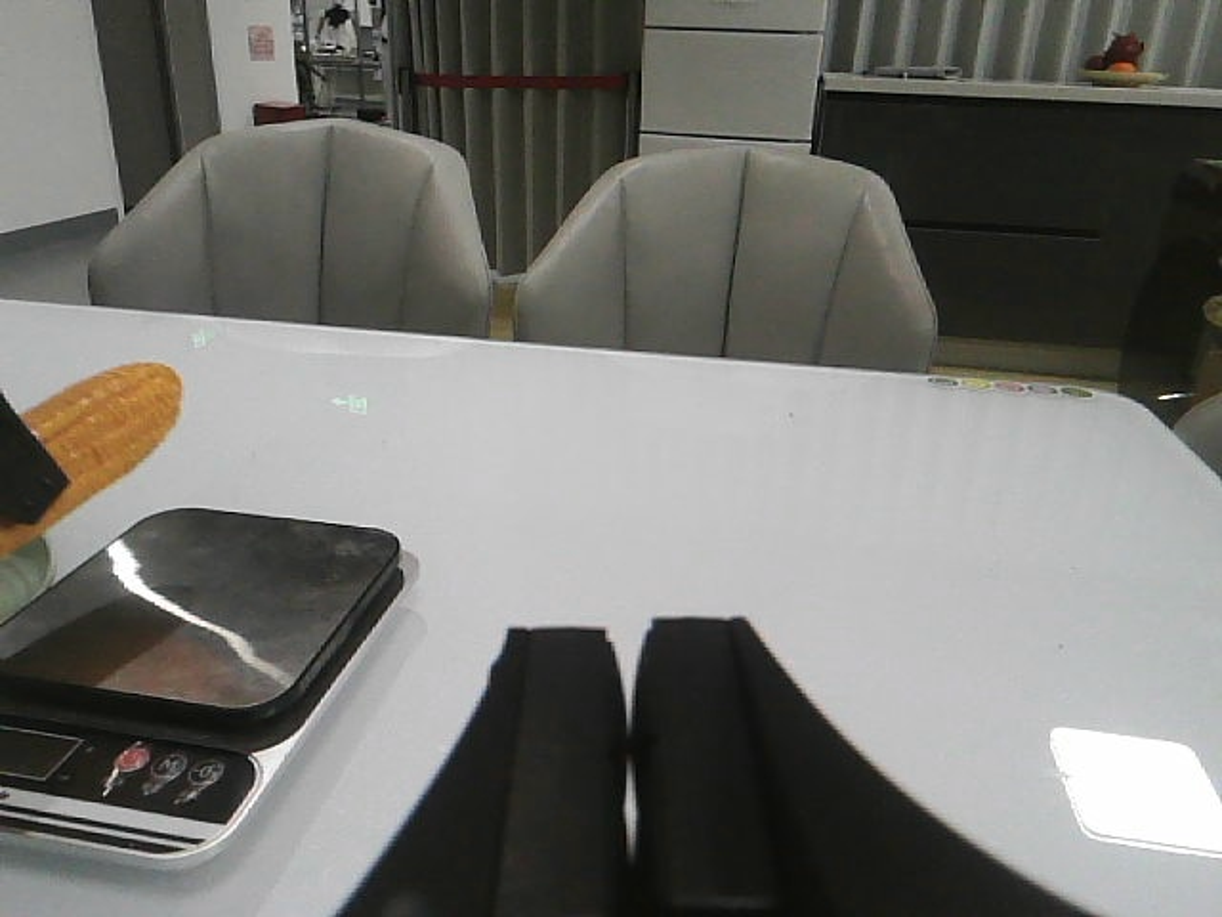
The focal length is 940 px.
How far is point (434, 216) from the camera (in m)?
1.142
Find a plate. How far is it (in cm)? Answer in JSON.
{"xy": [1104, 77], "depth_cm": 299.9}
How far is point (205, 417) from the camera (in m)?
0.707
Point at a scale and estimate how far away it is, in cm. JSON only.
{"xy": [167, 677], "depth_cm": 36.3}
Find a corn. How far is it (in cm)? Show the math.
Location: (100, 428)
Edges: (44, 402), (104, 486)
Apparent span = sqrt((104 - 44)^2 + (486 - 402)^2) = 103 px
Physical span ≈ 3.8 cm
Distance from the camera = focal length * physical span / apparent span = 940 * 3.8 / 103 = 34.7 cm
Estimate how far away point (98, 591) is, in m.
0.415
